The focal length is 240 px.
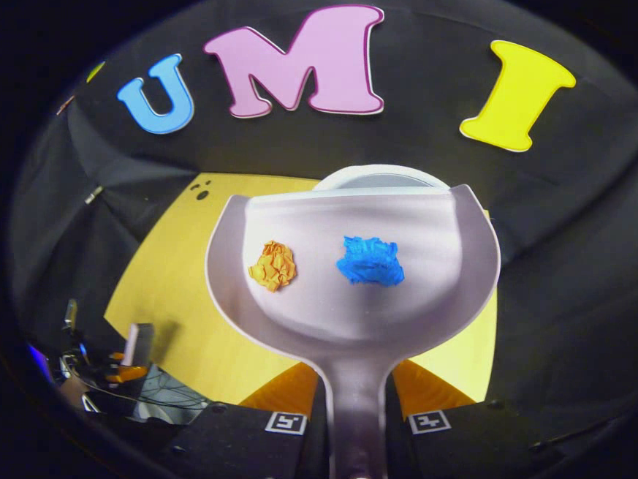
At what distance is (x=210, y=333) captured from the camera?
28.6 centimetres

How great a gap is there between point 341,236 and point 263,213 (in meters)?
0.068

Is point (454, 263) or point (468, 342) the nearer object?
point (454, 263)

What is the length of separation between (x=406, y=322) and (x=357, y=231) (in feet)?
0.257

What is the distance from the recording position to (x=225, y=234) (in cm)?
16.5

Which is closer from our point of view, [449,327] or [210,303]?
[449,327]

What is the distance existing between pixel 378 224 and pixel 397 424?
0.140 meters

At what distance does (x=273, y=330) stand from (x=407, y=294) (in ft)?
0.291

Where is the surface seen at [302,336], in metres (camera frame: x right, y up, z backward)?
(-0.012, -0.067, -0.134)

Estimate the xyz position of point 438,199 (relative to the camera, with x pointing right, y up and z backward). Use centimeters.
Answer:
(8.7, 3.5, -15.4)

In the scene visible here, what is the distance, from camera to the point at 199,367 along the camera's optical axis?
0.255 metres

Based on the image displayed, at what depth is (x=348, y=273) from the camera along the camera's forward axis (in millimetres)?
154

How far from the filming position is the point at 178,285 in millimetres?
340

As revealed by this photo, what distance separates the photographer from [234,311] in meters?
0.131

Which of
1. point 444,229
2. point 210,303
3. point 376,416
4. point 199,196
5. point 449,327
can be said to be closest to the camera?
point 376,416

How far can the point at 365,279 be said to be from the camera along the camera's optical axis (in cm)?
14.9

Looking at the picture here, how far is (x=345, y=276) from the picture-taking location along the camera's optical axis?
0.507 ft

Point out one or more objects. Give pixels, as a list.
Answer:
- garbage bin (382, 178)
